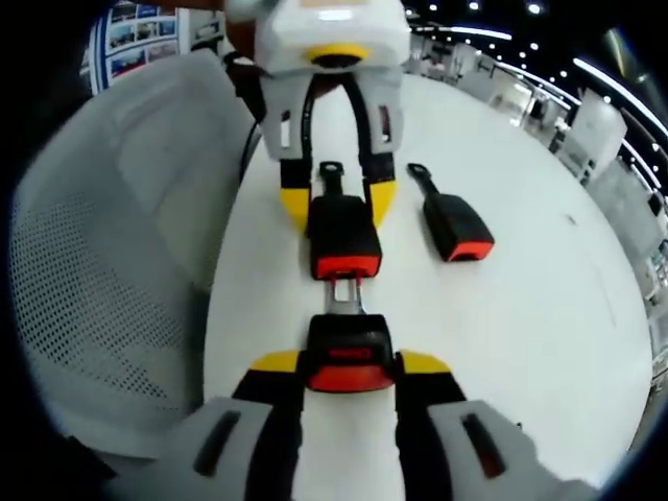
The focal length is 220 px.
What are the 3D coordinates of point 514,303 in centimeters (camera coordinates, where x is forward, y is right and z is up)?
(16.3, 16.8, -4.6)

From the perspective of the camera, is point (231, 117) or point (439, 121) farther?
point (439, 121)

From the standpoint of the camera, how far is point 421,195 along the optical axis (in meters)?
0.239

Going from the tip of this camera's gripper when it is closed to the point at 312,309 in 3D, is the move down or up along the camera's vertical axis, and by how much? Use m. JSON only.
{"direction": "up", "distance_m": 0.024}

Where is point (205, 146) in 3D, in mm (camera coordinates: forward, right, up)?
(195, -156, 125)

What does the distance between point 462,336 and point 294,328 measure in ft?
0.418

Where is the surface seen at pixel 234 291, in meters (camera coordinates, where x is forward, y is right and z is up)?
(0.155, -0.083, -0.028)

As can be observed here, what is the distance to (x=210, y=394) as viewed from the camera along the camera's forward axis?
0.355 ft

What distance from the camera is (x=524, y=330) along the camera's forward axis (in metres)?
0.147

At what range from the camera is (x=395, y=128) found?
0.135 metres

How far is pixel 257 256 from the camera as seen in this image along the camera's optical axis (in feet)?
0.576

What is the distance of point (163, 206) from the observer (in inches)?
5.33

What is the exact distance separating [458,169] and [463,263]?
190 mm

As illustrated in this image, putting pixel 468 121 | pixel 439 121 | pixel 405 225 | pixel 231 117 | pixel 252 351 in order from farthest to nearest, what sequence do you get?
pixel 468 121 → pixel 439 121 → pixel 231 117 → pixel 405 225 → pixel 252 351

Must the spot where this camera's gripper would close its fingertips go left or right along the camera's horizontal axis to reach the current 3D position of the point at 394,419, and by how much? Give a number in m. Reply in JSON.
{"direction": "right", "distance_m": 0.030}

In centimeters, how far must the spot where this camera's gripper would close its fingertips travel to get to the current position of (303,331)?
3.6

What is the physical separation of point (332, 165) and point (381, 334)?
8.08 inches

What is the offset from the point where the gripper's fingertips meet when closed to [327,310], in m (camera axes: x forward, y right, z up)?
(0.028, -0.014, 0.023)

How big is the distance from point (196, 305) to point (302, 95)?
18.2 centimetres

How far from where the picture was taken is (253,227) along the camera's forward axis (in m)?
0.194

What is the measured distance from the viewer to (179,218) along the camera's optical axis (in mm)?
156

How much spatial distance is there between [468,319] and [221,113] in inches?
14.71

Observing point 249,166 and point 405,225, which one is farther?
point 249,166

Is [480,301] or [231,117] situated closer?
[480,301]

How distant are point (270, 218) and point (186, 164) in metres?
0.108

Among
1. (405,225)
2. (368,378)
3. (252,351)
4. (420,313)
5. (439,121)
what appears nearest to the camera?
(368,378)

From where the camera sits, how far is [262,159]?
265 mm
